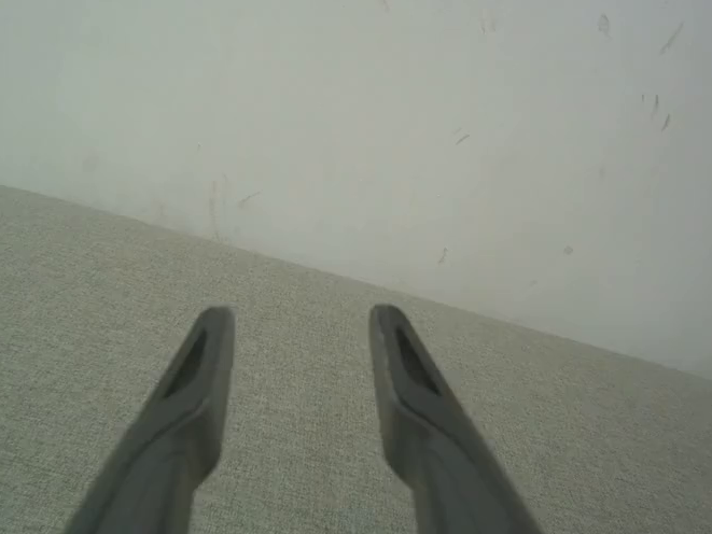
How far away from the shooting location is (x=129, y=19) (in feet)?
1.551

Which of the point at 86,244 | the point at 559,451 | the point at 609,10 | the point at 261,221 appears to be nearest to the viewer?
the point at 559,451

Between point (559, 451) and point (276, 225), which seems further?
point (276, 225)

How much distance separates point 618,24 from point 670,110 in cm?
9.8

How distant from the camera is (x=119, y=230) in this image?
0.401m

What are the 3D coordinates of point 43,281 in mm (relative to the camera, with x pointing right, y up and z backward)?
(-195, -9, -318)

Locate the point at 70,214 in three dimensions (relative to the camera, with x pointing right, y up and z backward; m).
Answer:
(-0.229, 0.042, -0.408)

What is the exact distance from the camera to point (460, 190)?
54.9 cm

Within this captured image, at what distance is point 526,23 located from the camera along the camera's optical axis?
469mm

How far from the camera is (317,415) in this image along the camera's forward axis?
0.271 m

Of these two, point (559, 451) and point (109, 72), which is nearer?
point (559, 451)

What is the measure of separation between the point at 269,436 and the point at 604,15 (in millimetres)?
448

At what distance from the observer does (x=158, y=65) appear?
0.493m

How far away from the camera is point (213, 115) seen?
1.698 feet

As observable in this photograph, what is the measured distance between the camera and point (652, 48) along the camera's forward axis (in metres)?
0.477

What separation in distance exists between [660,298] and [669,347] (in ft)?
0.230

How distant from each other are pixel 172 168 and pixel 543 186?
38.2 cm

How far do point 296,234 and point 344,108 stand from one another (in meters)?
0.147

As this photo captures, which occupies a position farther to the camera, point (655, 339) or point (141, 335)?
point (655, 339)

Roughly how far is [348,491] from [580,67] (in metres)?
0.428

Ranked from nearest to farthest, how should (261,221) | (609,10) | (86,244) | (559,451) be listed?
(559,451) → (86,244) → (609,10) → (261,221)

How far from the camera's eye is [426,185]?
547 mm

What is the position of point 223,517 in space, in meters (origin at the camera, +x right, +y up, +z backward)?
(-0.054, -0.101, -0.213)
